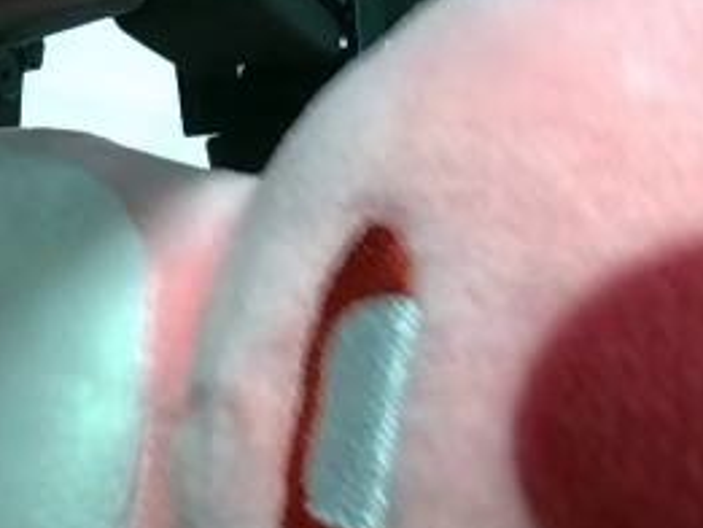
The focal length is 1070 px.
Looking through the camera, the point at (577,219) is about 2.6 inches away.
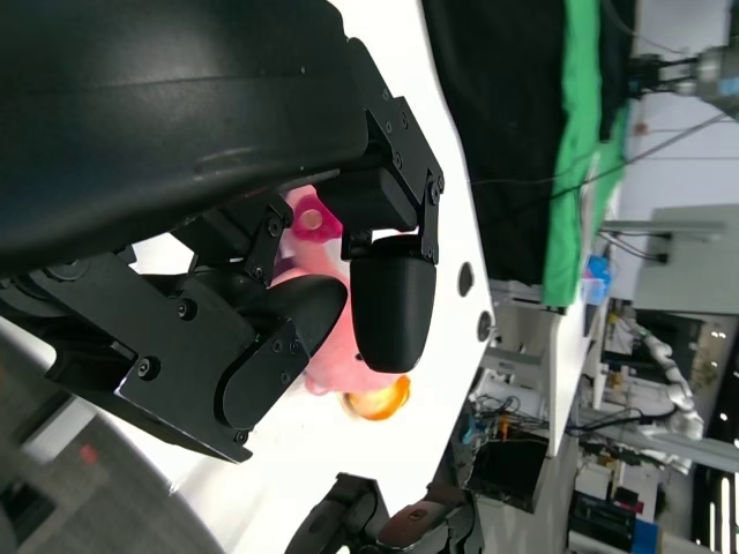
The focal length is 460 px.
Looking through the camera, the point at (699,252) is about 54.8 inches away.
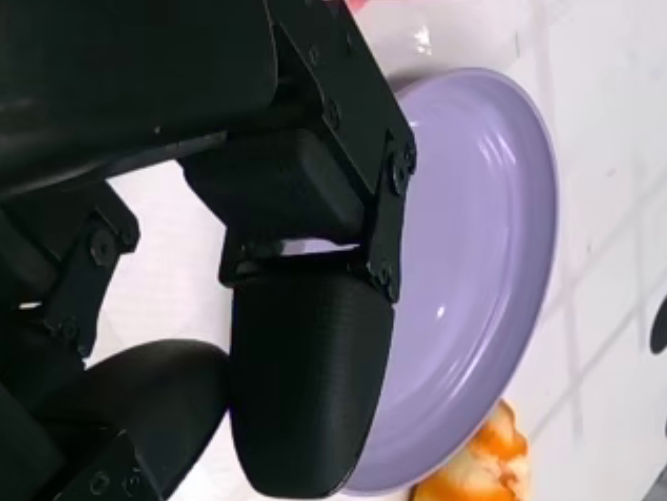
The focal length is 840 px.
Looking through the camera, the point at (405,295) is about 16.2 inches away.
